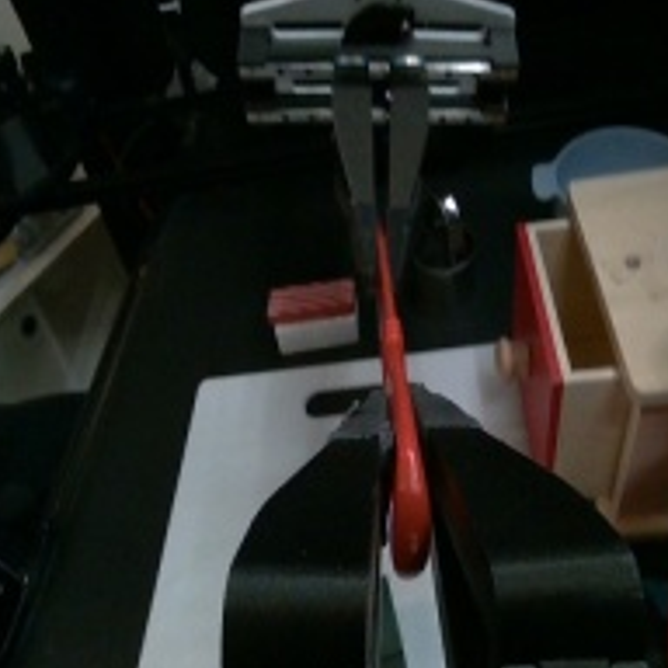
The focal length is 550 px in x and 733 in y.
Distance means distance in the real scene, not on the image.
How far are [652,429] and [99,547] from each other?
0.360 meters

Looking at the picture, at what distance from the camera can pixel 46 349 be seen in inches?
49.66

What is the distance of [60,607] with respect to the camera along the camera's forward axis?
14.59 inches

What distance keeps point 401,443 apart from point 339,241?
0.441 m

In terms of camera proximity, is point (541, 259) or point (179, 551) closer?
point (541, 259)

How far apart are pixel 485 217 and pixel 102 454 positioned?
0.378m

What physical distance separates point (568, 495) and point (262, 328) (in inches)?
16.56

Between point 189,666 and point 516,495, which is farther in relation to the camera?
point 189,666

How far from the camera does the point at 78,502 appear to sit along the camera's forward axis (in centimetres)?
41.9

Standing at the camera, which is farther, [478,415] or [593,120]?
[593,120]

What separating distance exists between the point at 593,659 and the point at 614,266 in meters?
0.269

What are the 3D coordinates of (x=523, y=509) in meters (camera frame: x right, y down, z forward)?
(0.029, 0.020, 0.081)

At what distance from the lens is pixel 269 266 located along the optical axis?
538 millimetres

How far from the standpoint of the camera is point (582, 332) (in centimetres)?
36.1

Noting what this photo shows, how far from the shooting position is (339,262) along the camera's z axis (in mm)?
524

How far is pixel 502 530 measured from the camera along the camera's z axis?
0.077m

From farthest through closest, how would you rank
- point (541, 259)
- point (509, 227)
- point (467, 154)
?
point (467, 154), point (509, 227), point (541, 259)

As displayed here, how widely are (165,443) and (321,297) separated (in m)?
0.152

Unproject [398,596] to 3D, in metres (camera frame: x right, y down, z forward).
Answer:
(0.040, 0.123, 0.335)

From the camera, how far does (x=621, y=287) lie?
0.291 meters

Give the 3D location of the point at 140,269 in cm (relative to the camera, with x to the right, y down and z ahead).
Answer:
(-19.8, -4.9, 57.1)

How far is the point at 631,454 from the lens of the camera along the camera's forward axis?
27.4cm

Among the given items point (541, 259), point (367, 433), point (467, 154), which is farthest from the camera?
point (467, 154)
